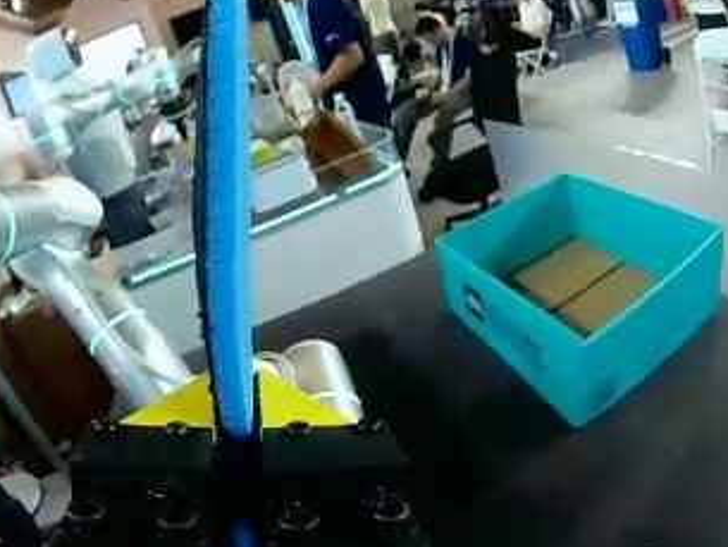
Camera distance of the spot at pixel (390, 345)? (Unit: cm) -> It's 84.9 centimetres away.
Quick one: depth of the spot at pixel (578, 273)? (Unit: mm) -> Estimated at 828 millimetres.
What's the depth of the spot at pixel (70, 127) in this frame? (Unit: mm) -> Around 1232 millimetres.
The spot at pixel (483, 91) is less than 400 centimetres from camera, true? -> yep
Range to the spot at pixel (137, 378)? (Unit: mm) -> About 594 millimetres from the camera.
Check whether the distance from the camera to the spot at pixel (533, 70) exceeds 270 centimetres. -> yep
